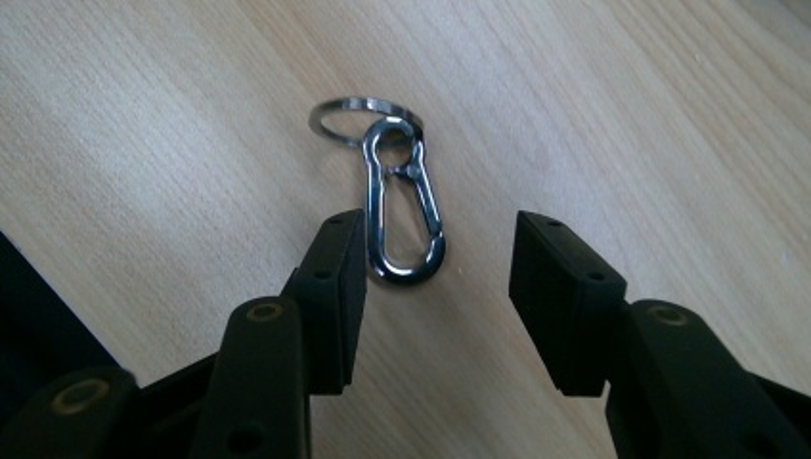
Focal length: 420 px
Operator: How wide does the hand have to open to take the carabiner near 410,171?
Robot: 0.020 m wide.
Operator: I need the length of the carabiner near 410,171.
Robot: It comes to about 0.049 m.
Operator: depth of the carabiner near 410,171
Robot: About 0.123 m.
